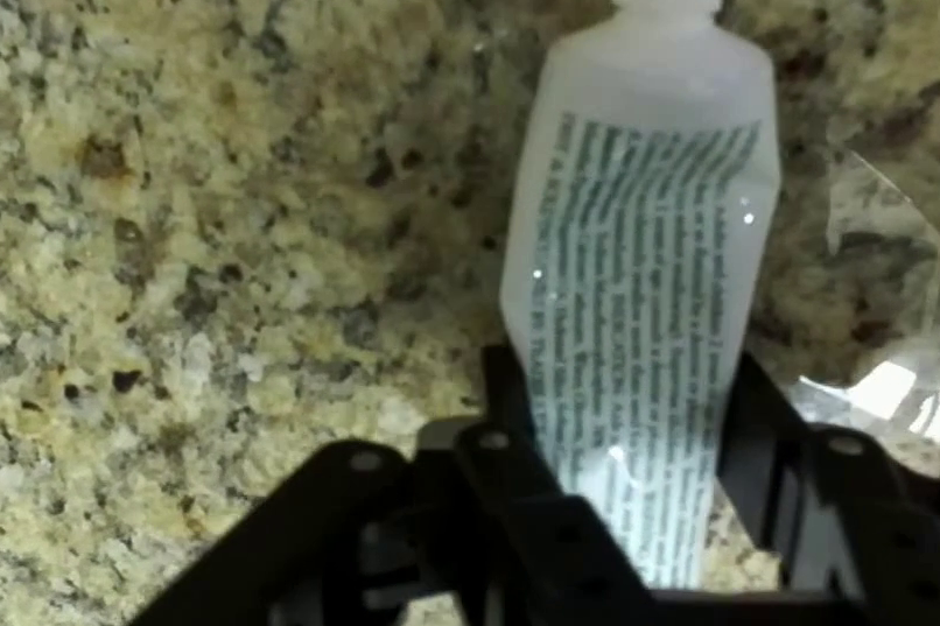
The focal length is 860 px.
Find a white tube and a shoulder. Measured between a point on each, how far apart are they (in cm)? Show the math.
White tube: pixel (640, 232), depth ~ 14.2 cm
Shoulder: pixel (658, 74), depth ~ 13.2 cm
Gap across the image ~ 2.4 cm
Depth gap = 14.2 - 13.2 = 1.0 cm
Straight-line distance = sqrt(gap across the image**2 + depth gap**2) = sqrt(2.4**2 + 1.0**2) = 2.6 cm
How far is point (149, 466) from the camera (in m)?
0.21
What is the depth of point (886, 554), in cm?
9.5
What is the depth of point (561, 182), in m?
0.14
